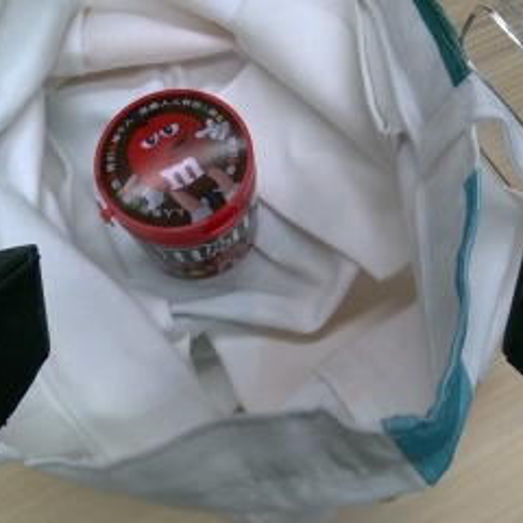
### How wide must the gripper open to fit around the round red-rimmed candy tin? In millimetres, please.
~61 mm

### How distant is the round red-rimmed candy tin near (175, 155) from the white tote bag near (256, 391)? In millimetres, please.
~105 mm

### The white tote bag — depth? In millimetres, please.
~207 mm

